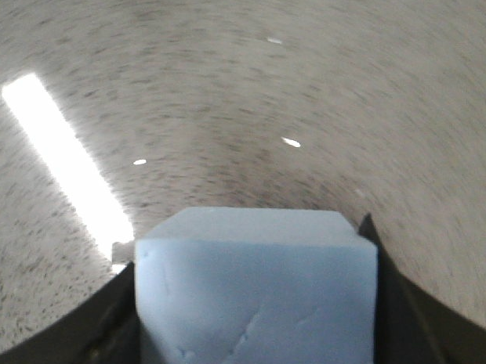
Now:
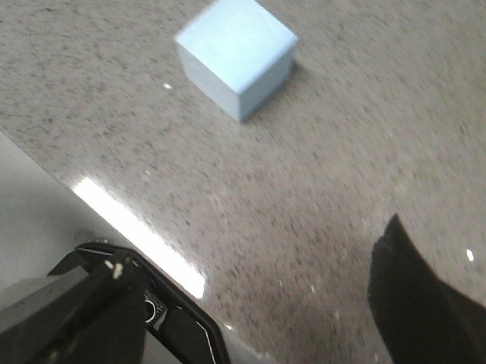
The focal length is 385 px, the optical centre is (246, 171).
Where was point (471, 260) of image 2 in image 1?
out of view
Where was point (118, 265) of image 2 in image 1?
on the gripper
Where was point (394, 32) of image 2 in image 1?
[390, 230]
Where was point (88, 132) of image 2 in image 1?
out of view
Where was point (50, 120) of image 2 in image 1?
out of view
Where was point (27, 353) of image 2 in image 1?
on the gripper
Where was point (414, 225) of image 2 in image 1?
out of view
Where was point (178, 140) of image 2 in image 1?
[40, 289]
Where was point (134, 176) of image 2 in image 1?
out of view
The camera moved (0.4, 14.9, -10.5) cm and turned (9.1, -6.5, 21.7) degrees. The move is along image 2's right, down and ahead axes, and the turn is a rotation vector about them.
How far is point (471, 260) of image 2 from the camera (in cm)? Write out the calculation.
Same point in image 1: out of view, so can't triangulate
Estimated depth: about 28.3 cm
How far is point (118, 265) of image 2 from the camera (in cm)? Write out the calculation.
Same point in image 1: it moves with the camera, so can't triangulate
Estimated depth: about 10.1 cm
